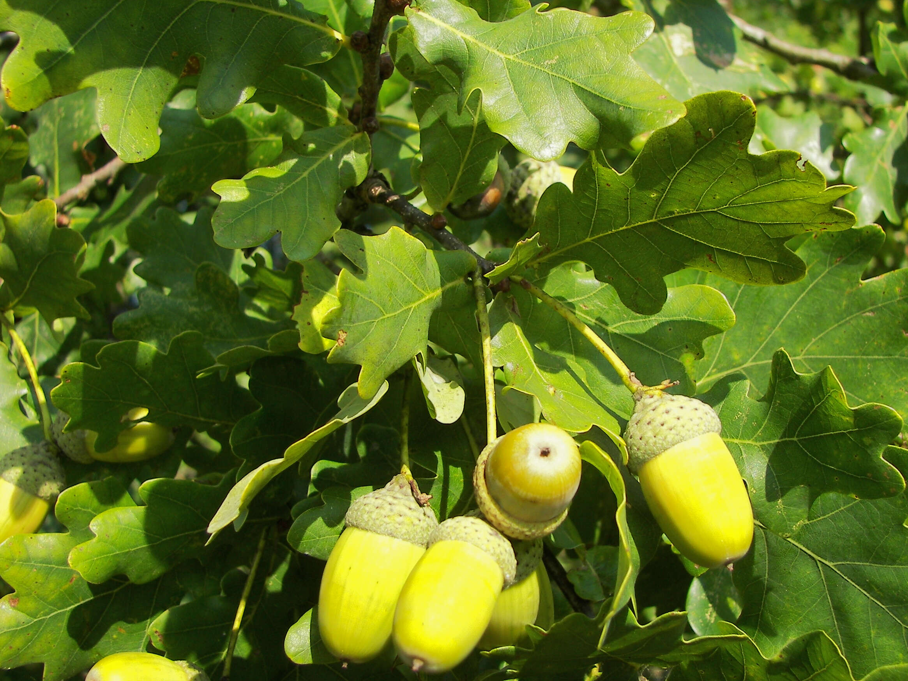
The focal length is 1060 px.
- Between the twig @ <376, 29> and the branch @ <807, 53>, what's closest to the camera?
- the twig
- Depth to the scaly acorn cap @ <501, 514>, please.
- around 171 mm
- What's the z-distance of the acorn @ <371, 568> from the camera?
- around 173 mm
